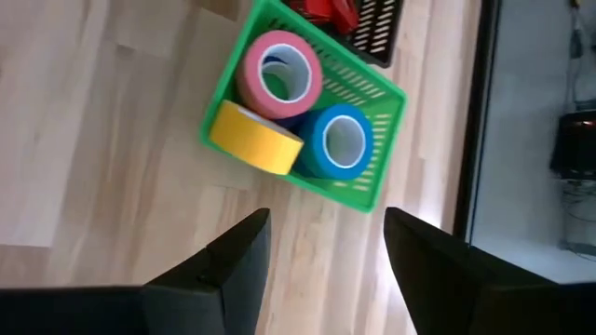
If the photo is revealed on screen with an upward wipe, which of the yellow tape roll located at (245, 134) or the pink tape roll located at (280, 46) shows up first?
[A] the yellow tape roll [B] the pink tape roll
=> A
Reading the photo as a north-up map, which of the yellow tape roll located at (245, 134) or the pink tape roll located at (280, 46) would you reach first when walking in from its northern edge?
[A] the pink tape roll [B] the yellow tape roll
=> A
